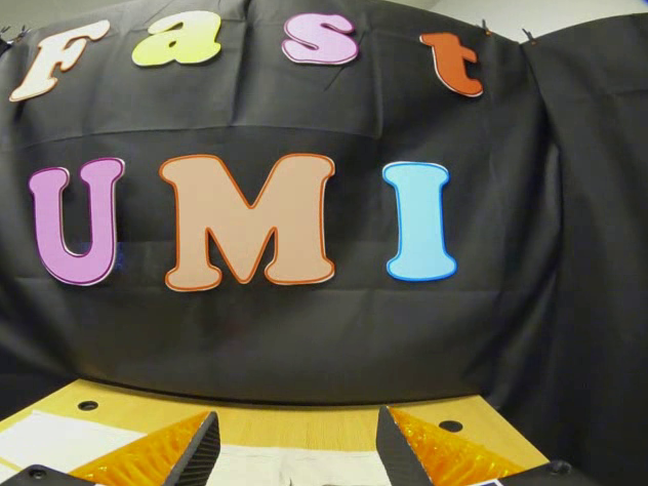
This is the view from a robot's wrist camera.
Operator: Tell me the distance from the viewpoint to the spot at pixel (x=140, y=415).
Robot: 551 mm
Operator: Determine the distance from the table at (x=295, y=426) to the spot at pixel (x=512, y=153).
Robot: 974 mm
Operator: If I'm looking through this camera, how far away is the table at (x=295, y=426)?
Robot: 609 mm
